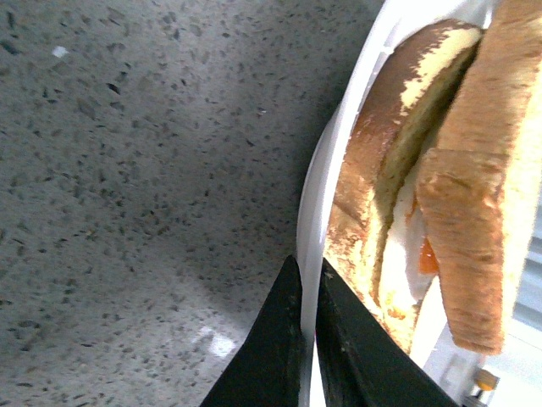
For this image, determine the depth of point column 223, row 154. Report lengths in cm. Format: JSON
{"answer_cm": 10.4}
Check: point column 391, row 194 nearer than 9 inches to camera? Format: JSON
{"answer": true}
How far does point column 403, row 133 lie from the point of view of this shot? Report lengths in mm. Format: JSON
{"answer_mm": 101}
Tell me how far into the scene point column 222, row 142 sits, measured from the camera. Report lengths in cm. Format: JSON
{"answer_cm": 10.3}
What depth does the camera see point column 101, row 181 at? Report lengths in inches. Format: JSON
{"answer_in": 3.3}
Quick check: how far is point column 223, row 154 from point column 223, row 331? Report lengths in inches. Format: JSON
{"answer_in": 2.8}
